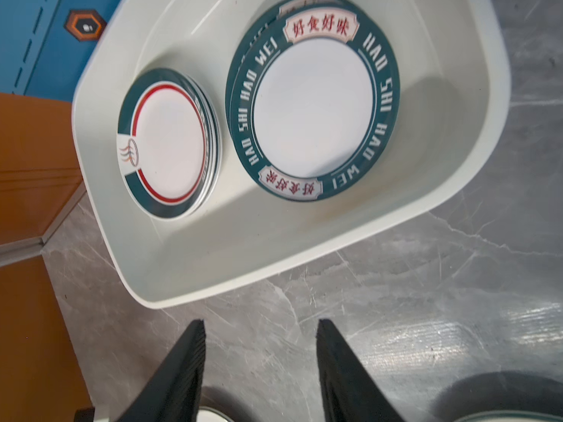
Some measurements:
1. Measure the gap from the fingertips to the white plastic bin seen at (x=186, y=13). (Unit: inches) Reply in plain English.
The gap is 14.3 inches.
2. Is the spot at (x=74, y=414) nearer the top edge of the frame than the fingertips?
No.
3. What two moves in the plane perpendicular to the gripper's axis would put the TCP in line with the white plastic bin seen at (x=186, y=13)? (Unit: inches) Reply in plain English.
Shift 3.5 inches to the left and 5.0 inches up.
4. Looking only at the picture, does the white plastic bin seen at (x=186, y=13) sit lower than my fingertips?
No.
